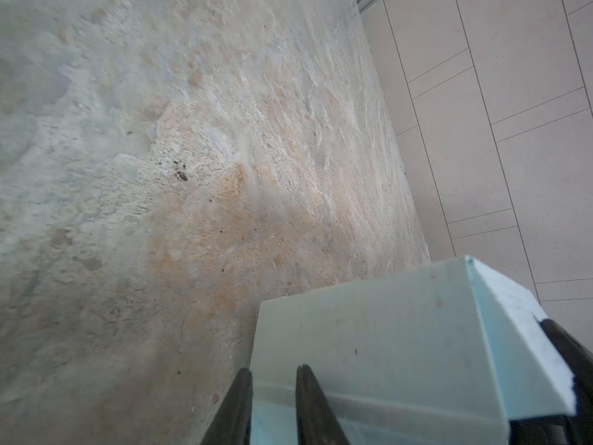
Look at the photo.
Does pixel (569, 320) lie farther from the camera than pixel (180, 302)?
yes
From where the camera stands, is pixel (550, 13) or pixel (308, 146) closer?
pixel (308, 146)
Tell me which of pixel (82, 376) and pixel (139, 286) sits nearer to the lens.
pixel (82, 376)
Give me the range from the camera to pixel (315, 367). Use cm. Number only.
9.9
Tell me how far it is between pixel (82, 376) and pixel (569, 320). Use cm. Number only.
82.4
